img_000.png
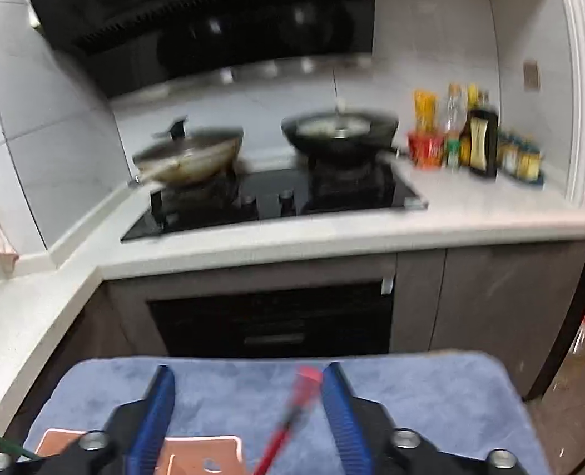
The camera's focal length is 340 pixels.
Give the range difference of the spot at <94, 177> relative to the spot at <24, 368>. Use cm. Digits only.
54.0
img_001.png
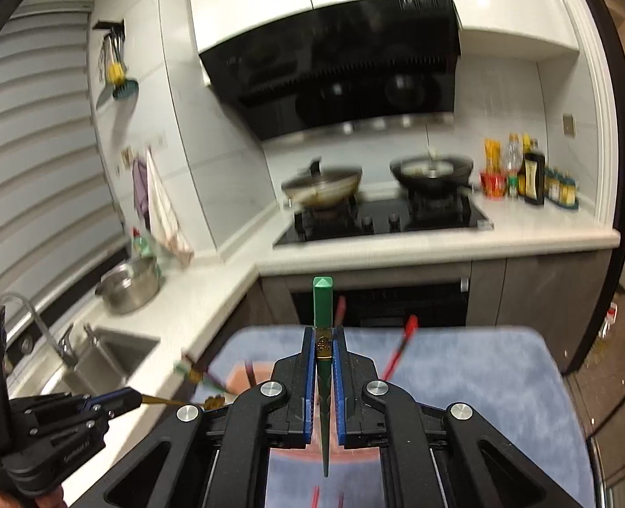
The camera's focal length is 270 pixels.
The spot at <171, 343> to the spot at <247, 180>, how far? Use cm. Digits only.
79.0
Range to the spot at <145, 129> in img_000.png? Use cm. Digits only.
114.4
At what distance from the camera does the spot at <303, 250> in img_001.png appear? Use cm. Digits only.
87.2
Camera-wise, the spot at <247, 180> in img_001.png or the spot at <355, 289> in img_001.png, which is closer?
spot at <355, 289> in img_001.png
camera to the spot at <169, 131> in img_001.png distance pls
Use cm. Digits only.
73.9
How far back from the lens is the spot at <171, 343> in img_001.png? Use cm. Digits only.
56.7
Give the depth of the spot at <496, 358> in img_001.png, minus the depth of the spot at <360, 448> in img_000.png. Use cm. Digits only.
30.5
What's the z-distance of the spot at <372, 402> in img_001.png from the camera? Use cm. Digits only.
6.9
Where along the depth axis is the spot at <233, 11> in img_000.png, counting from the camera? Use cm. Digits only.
82.7
